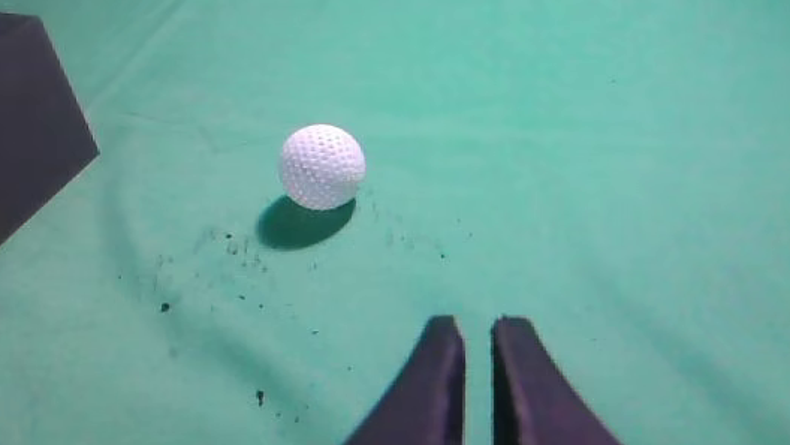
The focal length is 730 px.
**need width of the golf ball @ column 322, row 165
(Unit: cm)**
Around 3.8 cm, I'd say.

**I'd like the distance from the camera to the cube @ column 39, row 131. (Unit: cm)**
It's about 35.1 cm away.

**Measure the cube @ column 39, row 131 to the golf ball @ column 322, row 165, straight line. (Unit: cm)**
They're about 14.3 cm apart.

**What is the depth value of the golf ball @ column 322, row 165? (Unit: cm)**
It's roughly 32.4 cm from the lens.

